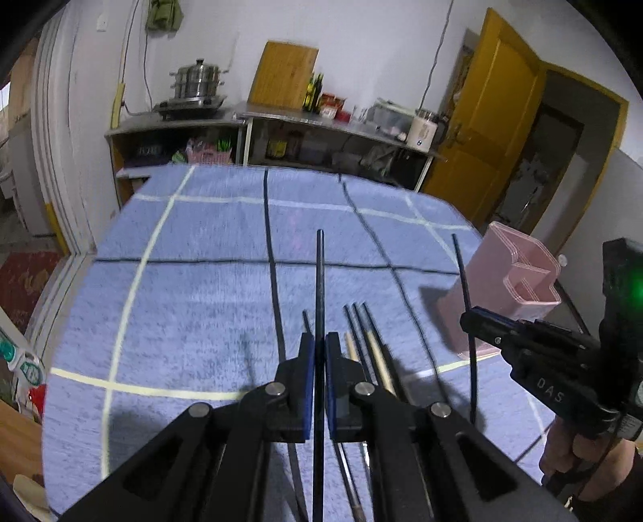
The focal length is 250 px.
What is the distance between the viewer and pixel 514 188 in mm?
2556

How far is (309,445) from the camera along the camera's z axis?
164mm

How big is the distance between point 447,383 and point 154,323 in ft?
1.019

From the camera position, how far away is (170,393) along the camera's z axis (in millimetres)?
162

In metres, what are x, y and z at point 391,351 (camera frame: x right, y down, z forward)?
(0.077, 0.079, 0.244)

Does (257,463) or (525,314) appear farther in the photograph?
(525,314)

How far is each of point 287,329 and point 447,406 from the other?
0.618ft

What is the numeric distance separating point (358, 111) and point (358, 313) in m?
1.496

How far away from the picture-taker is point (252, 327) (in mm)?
229

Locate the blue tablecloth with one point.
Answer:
[193,313]

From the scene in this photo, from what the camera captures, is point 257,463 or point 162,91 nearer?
point 257,463

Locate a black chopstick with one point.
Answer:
(319, 289)

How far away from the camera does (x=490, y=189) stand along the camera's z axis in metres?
1.542

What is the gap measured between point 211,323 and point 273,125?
136.2 centimetres

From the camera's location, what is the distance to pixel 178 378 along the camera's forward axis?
0.174 metres

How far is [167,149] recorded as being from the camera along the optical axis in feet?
3.183

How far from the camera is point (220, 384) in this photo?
18.2 centimetres

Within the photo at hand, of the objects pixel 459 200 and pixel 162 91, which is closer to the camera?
pixel 162 91

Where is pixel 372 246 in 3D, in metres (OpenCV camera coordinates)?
(0.082, -0.045, 0.365)
